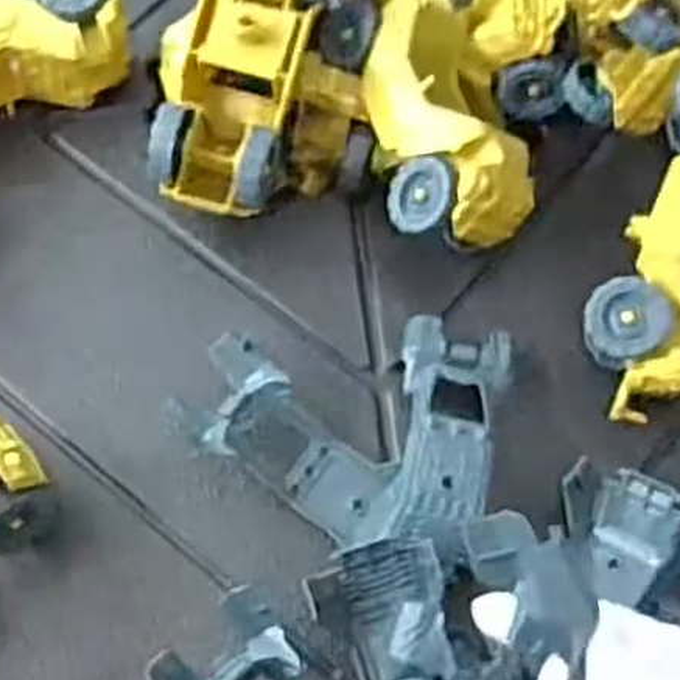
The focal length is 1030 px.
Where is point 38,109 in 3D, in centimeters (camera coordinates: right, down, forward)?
(-17.5, -13.2, 59.8)

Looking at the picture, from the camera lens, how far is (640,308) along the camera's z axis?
1.634 feet

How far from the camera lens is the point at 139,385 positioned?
1.726 ft

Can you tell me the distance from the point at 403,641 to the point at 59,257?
0.28 meters

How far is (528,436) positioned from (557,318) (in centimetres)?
6.4

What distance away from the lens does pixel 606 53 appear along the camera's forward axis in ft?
1.91

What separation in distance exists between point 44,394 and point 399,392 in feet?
0.60

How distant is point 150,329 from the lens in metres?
0.54

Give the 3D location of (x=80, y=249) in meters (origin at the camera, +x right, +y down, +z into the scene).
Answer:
(-0.141, -0.048, 0.553)

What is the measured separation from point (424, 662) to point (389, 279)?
0.741 feet

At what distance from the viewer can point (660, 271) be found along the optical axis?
0.50 m

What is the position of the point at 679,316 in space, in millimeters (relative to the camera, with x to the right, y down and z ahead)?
(156, -9, 494)

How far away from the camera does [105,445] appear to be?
509 mm

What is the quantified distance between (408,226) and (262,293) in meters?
0.09

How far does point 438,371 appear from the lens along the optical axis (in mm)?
518

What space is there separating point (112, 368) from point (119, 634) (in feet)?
0.45

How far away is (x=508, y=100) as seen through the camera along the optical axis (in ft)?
1.97

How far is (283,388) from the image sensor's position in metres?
0.49
